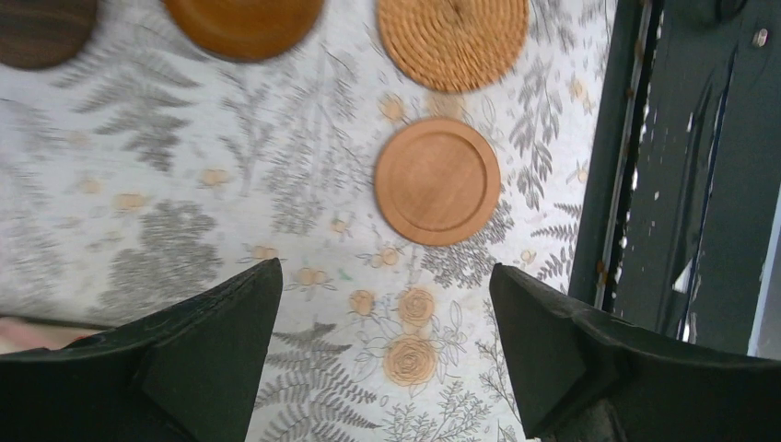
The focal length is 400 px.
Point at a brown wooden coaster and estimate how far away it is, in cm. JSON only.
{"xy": [437, 177], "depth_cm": 28.0}
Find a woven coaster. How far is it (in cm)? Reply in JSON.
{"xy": [454, 40], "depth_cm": 27.2}
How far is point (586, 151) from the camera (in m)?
0.294
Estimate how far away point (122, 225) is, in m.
0.268
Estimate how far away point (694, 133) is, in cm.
29.9
